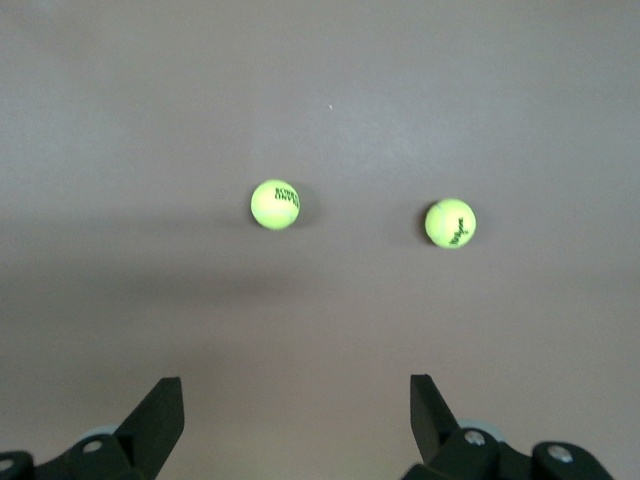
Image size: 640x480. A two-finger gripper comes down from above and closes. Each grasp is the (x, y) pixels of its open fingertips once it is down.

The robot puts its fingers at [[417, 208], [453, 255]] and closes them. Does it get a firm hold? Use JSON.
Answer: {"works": false, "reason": "slips"}

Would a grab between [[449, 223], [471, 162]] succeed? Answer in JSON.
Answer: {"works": false, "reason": "finger_hits_object"}

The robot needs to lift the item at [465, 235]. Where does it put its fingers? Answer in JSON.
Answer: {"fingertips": [[434, 251], [460, 193]]}

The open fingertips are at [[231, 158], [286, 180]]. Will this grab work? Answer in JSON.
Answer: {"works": false, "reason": "finger_hits_object"}

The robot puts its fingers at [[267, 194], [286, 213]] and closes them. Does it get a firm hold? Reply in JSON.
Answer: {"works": false, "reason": "too_narrow"}

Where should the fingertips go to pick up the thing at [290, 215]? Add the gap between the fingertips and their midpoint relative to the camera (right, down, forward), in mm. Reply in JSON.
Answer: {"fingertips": [[255, 180], [297, 227]], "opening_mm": 86, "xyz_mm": [-64, -52, 538]}

